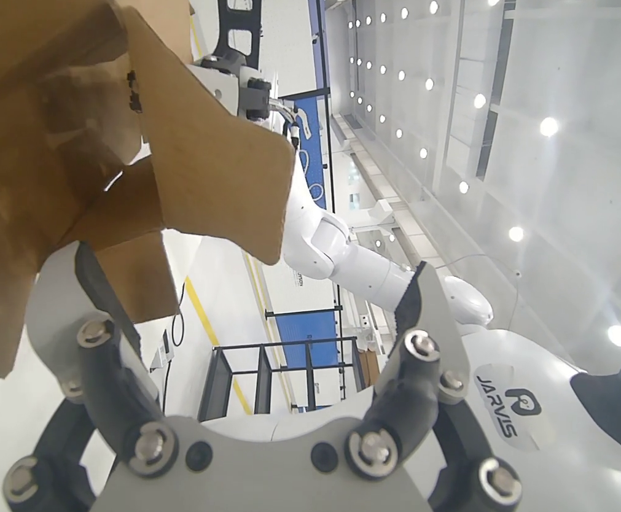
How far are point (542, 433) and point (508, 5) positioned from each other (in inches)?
192.57

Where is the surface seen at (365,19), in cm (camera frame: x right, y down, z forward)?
(112.3, -469.6, 577.3)

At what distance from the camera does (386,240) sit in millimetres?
6034

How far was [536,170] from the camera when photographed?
3707mm

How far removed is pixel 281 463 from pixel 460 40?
5.616 meters

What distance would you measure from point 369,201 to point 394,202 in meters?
0.475

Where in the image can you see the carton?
(37, 129)

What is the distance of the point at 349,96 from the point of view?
6524 millimetres

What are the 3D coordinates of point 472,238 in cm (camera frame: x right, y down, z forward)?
(249.1, -27.4, 489.9)

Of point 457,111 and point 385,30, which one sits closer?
point 457,111

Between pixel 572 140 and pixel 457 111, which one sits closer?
pixel 572 140

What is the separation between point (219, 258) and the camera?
8.762ft

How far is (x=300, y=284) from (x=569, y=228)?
9.945ft

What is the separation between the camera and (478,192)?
15.124 feet

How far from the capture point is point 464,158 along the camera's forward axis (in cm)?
473.3

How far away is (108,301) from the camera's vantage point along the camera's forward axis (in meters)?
0.083

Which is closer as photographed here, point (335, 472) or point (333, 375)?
point (335, 472)

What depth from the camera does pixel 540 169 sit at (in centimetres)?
365.4
